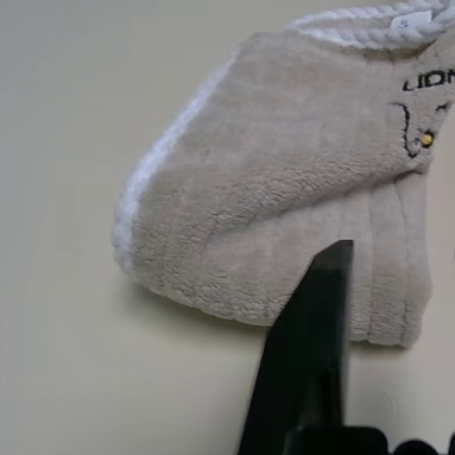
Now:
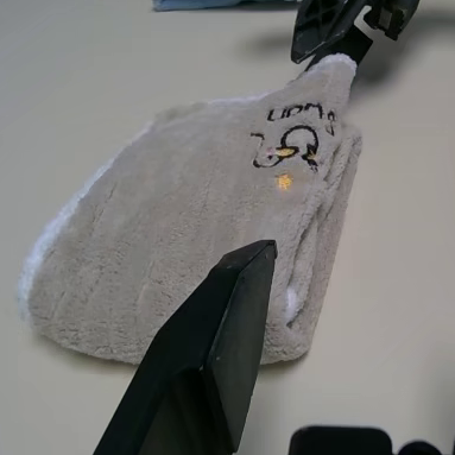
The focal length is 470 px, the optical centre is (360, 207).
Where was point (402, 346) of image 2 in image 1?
[452, 357]
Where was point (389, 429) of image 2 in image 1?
[432, 441]
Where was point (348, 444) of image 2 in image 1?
on the gripper
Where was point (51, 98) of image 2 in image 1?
[116, 38]
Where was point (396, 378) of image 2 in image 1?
[443, 389]
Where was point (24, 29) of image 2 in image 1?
out of view
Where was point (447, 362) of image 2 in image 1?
out of view
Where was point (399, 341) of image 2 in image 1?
[450, 352]
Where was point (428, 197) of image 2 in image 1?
out of view
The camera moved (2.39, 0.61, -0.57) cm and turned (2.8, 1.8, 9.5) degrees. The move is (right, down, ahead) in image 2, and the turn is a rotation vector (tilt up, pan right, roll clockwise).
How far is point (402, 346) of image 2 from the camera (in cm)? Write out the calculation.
Same point in image 1: (452, 357)
Lens distortion: small
Corrected for the turn = (452, 357) rotated by (-2.8, -1.8, -9.5) degrees = (464, 365)
Parallax in x = 464 - 402 = 62 px
Pixels from centre = 464 - 360 = 104 px
Depth = (focal length * move right - pixels from centre * move ahead) / parallax = (470 * 2.39 - 104 * (-0.57)) / 62 = (1123.3 - (-59.28)) / 62 = 1182.58 / 62 = 19.1 cm
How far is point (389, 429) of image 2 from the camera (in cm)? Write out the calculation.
Same point in image 1: (432, 441)
Lens distortion: small
Corrected for the turn = (432, 441) rotated by (-2.8, -1.8, -9.5) degrees = (459, 455)
Parallax in x = 459 - 389 = 70 px
Pixels from centre = 459 - 360 = 99 px
Depth = (focal length * move right - pixels from centre * move ahead) / parallax = (470 * 2.39 - 99 * (-0.57)) / 70 = (1123.3 - (-56.43)) / 70 = 1179.73 / 70 = 16.9 cm
